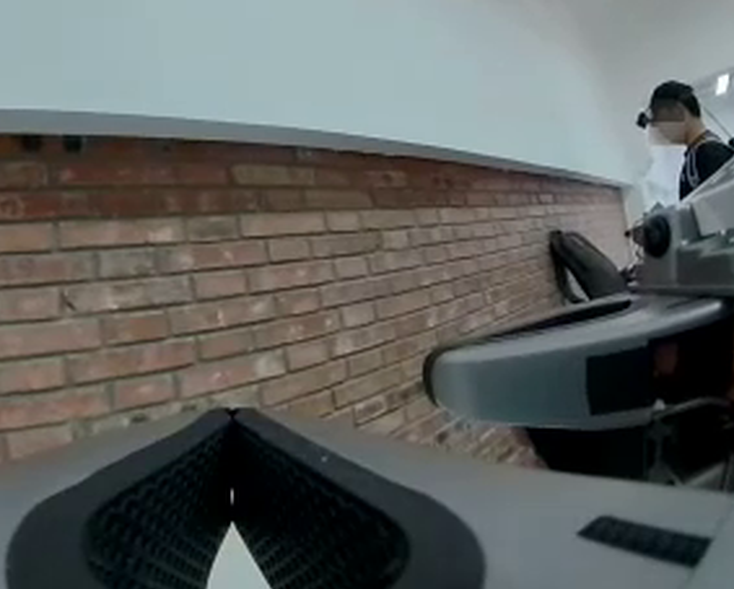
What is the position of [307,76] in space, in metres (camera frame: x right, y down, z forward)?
(-0.103, -0.456, 0.745)

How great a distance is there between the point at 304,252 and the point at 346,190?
8.79 inches

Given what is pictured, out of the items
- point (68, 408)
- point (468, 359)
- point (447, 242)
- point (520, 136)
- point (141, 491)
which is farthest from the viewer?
point (520, 136)

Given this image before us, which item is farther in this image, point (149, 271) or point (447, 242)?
point (447, 242)

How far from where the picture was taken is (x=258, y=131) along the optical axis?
681 mm

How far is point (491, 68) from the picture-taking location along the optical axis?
145.7cm

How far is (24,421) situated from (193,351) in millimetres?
322

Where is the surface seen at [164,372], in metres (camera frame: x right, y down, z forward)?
(-0.351, 0.153, 0.646)

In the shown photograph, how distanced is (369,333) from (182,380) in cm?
49.2

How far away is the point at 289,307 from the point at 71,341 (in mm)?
452

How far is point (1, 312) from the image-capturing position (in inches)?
17.33

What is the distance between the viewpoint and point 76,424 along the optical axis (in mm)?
528

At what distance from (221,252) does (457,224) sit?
882 millimetres

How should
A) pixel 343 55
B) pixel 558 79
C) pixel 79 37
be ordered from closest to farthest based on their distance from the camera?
1. pixel 79 37
2. pixel 343 55
3. pixel 558 79

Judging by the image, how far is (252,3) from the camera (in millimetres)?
655

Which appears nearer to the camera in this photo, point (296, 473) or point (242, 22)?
point (296, 473)

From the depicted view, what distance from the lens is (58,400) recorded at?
0.506 metres

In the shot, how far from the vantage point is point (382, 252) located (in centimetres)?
108.2

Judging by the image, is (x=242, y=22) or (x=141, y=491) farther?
(x=242, y=22)

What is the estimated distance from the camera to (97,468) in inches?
2.63

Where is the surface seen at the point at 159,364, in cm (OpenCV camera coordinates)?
(-35.9, 13.9, 63.9)

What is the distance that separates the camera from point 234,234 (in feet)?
2.493

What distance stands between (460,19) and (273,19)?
986 millimetres
